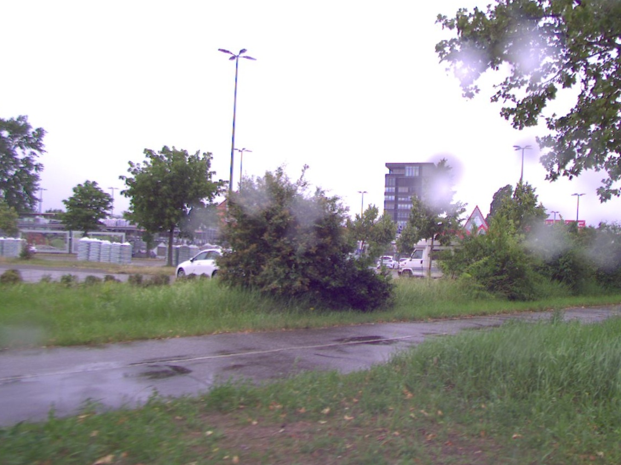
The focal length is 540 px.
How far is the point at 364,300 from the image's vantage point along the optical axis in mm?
13687

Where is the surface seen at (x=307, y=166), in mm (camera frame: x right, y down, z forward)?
(-69, -1619, 14178)

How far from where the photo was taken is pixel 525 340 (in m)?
5.64

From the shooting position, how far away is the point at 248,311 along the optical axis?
11850 millimetres

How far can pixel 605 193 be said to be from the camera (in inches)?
524

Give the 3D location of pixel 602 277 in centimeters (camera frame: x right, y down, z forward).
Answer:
(1239, 184, 2206)

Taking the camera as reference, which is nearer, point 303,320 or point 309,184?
point 303,320

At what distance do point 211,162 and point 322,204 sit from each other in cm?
2218

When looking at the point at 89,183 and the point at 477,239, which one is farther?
the point at 89,183

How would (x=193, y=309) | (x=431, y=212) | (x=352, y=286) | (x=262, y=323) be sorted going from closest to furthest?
1. (x=262, y=323)
2. (x=193, y=309)
3. (x=352, y=286)
4. (x=431, y=212)

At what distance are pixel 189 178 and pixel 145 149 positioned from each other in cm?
306

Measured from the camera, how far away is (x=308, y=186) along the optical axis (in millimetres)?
14523

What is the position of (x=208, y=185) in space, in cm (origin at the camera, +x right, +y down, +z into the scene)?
(-589, -261, 3249)

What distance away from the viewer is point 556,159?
12.4m

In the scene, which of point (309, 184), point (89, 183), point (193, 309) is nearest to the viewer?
point (193, 309)

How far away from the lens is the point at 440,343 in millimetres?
7068

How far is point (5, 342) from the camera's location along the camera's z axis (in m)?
8.21

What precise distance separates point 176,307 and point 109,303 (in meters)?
1.28

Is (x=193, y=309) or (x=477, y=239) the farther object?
(x=477, y=239)

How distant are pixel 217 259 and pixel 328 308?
285 centimetres

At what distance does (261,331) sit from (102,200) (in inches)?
2022

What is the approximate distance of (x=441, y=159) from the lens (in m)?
27.5

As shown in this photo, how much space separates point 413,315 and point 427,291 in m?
2.99
